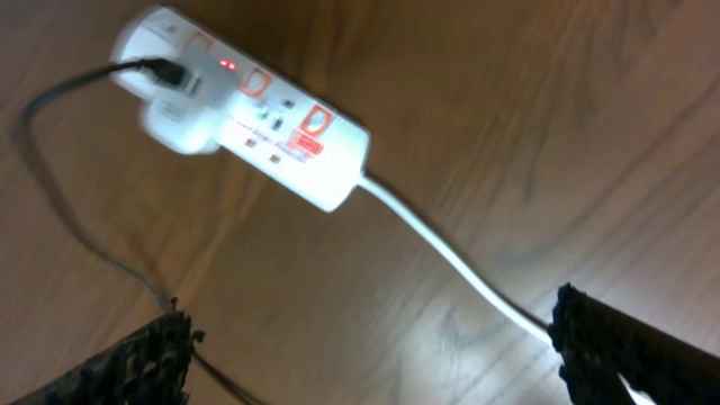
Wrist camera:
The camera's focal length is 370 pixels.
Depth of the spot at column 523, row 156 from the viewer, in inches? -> 10.7
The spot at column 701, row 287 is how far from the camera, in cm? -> 26.5
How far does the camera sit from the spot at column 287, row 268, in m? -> 0.303
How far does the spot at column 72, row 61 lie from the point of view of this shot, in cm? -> 30.9
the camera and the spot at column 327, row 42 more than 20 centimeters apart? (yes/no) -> yes
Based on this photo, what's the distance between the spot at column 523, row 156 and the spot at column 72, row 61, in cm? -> 38.0
